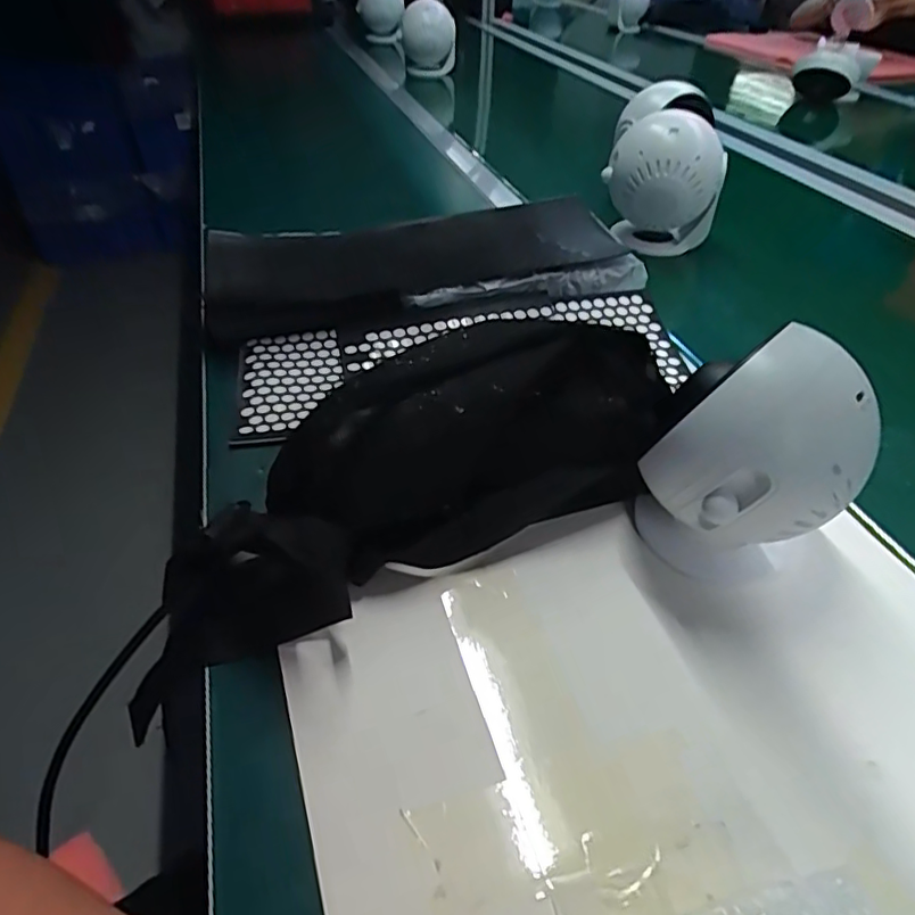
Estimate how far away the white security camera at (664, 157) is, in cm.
68.0
